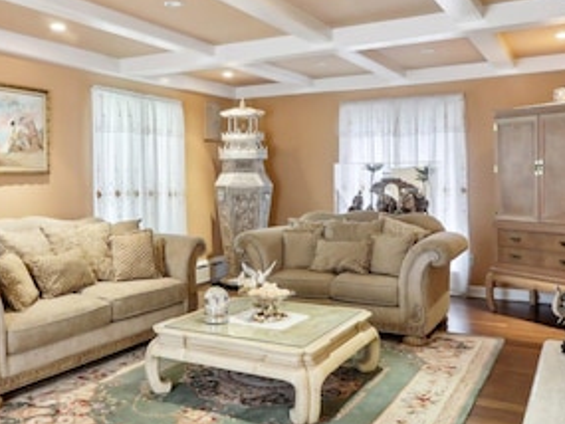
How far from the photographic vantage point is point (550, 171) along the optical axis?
5236mm

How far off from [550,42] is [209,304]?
3.81 meters

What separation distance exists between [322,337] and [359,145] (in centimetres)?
390

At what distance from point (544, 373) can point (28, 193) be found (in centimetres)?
387

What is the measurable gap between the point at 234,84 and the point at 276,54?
2415 mm

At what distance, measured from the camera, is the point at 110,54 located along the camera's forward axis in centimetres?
533

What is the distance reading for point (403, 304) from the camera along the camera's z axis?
4.50m

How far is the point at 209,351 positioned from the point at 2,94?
2747 mm

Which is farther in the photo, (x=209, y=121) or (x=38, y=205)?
(x=209, y=121)

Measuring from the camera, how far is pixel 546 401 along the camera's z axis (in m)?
2.92

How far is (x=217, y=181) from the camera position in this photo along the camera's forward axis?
265 inches

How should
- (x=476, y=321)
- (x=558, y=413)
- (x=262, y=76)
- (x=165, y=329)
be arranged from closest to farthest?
1. (x=558, y=413)
2. (x=165, y=329)
3. (x=476, y=321)
4. (x=262, y=76)

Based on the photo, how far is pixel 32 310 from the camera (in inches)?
139

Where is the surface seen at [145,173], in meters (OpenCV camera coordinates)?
(-1.44, -0.41, 6.05)

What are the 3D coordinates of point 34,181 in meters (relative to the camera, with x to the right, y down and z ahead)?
(-2.09, -0.26, 4.78)

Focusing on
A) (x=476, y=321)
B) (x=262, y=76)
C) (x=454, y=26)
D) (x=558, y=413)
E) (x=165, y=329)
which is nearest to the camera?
(x=558, y=413)

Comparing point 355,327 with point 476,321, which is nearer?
point 355,327

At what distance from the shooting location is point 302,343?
3.09 metres

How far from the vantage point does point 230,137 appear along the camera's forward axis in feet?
21.4

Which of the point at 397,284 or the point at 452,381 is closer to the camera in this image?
the point at 452,381

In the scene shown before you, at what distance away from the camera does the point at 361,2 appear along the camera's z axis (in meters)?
4.00

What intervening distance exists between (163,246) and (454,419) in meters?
2.57

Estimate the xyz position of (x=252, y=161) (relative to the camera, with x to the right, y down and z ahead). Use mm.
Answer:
(-352, -576, 6598)
